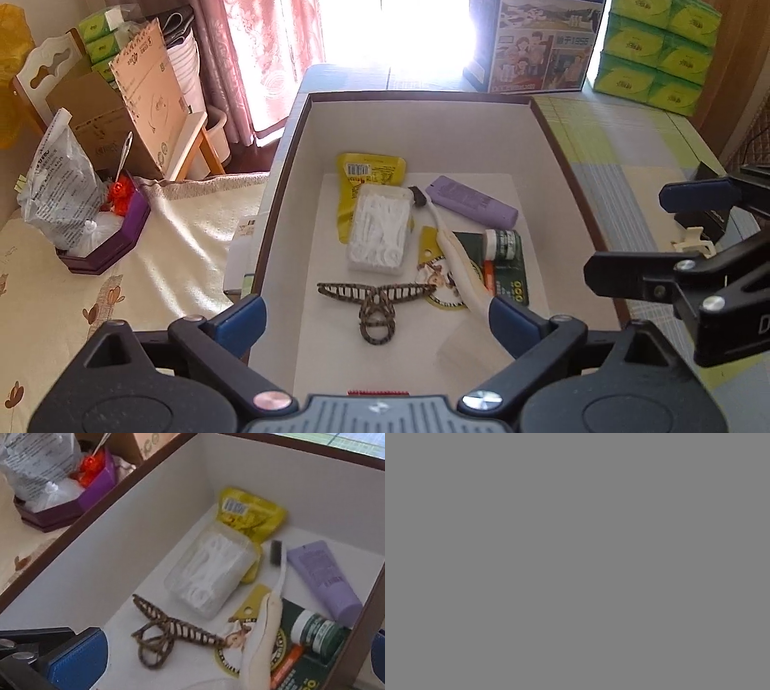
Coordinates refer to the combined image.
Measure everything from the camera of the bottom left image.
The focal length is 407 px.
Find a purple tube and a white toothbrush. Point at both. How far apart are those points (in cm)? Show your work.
Purple tube: pixel (322, 575), depth ≈ 37.6 cm
White toothbrush: pixel (265, 642), depth ≈ 34.3 cm
Difference in the image plane ≈ 7.9 cm
Depth difference = 37.6 − 34.3 = 3.3 cm
Distance = √(difference in the image plane² + depth difference²) = √(7.9² + 3.3²) = 8.6 cm
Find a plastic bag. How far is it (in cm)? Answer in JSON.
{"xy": [62, 495], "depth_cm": 96.9}
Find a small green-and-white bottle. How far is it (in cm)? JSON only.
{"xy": [316, 631], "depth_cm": 32.3}
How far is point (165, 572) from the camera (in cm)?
42.0
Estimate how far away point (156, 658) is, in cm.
35.4
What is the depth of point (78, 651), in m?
0.100
